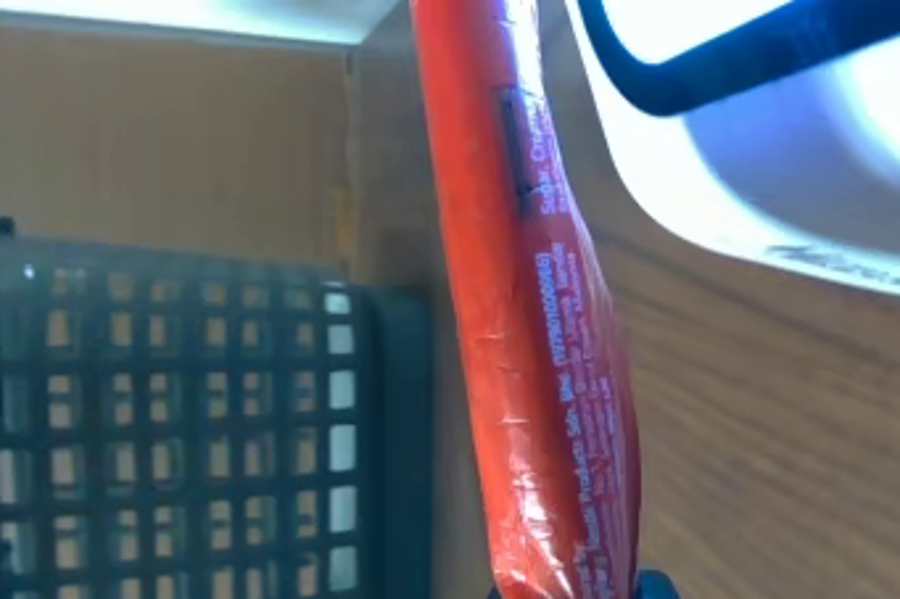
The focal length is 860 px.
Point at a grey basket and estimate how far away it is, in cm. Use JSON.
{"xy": [130, 418], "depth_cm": 43.4}
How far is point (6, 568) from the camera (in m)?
0.416
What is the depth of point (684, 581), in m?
0.228
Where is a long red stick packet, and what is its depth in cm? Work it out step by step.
Pixel: (534, 310)
Edges: (453, 288), (597, 266)
Apparent size = sqrt((597 - 453)^2 + (288 - 266)^2) = 146 px
Actual size ≈ 1.4 cm
Depth = focal length * actual size / apparent size = 860 * 1.4 / 146 = 8.2 cm
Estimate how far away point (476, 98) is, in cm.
7.9
